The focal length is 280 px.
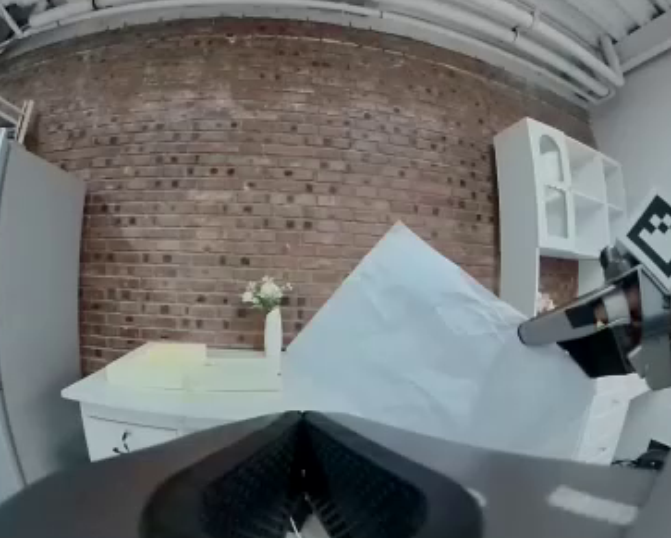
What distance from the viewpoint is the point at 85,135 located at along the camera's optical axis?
41.34 inches

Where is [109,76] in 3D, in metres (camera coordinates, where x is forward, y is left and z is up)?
(1.076, 1.207, 1.088)

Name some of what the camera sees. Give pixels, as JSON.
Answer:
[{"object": "sheet", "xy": [433, 348]}]

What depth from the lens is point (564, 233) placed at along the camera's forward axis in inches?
52.58

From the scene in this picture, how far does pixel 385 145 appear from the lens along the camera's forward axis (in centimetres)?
138.5

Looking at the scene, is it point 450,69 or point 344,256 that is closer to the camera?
point 344,256

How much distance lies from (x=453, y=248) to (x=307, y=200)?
81.0 centimetres

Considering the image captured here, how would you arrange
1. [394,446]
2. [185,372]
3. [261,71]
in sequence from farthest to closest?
[261,71] > [185,372] > [394,446]

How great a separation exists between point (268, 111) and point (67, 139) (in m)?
1.111

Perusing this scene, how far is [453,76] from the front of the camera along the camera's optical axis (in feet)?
4.955

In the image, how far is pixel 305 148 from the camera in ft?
4.245

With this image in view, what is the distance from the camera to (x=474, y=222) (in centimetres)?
149.1

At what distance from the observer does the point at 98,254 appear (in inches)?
41.97

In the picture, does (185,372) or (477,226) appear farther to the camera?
(477,226)

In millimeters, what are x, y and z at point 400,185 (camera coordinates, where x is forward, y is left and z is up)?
(1395, -333, 426)

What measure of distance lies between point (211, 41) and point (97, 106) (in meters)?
0.717

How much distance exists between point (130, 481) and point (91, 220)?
1.546 meters

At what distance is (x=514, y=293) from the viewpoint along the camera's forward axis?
1342 millimetres
